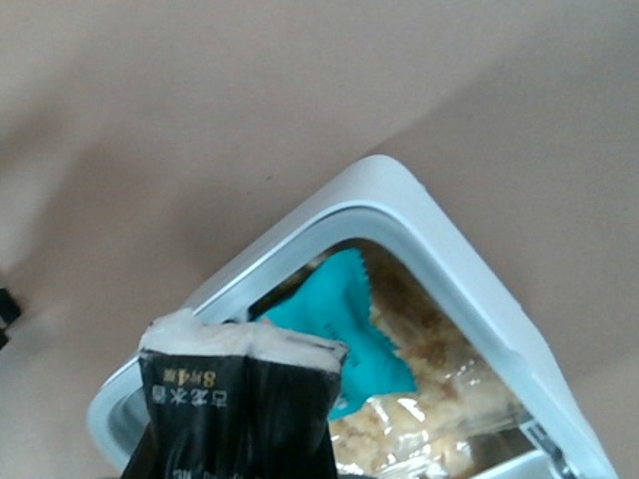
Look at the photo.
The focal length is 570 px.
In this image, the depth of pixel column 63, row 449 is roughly 0.380 meters.
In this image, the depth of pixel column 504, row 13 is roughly 0.254 meters.
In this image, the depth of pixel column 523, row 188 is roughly 0.277 meters.
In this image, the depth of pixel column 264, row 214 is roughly 0.302 meters.
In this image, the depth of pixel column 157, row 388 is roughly 0.116 meters.
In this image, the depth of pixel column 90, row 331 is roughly 0.345 meters.
